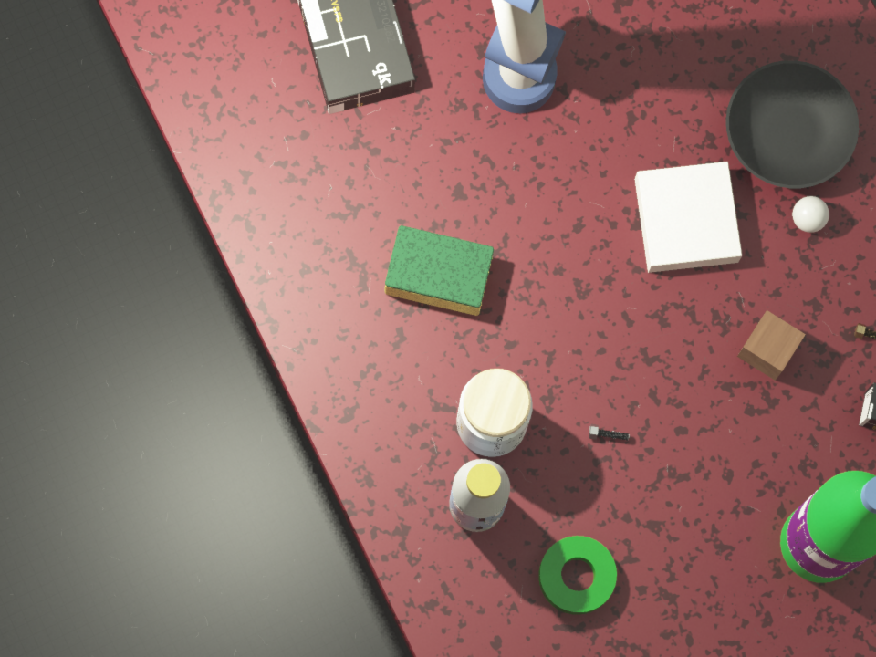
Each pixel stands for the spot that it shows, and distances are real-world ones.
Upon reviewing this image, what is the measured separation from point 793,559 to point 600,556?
7.04 inches

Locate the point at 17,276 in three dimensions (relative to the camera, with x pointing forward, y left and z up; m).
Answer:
(3.156, 0.515, 0.063)

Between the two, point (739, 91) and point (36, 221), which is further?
point (36, 221)

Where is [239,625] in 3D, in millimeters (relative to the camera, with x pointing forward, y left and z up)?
(3071, 237, -354)

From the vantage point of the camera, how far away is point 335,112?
8.242ft

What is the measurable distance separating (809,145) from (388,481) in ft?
1.733

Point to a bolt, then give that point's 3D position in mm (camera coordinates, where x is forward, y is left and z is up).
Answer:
(606,433), at (2442, -160, -100)

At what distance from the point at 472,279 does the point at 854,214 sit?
38.4 centimetres

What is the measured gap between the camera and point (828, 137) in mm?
2514

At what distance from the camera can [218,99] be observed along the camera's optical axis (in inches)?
98.93

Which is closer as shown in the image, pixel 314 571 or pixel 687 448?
pixel 687 448

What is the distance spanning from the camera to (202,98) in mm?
2513

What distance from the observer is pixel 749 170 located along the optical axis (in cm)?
247.9

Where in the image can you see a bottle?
(479, 495)

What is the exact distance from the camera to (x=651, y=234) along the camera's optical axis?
8.091 ft

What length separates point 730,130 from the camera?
2490 mm

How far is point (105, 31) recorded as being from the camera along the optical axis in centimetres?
322.8

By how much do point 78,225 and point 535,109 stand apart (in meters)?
0.856
